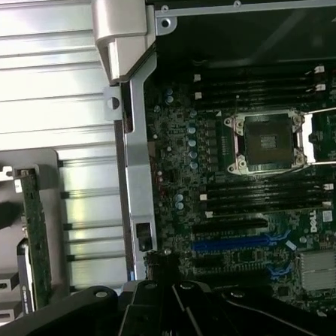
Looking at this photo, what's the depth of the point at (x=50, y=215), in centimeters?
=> ~35.3cm
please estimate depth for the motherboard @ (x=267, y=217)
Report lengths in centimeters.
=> ~36.2cm
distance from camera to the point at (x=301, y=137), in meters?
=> ~0.359m
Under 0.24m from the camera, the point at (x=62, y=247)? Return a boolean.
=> false
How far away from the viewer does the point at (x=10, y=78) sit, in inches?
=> ~13.9in
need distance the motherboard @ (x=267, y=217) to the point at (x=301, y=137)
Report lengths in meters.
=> ~0.102m
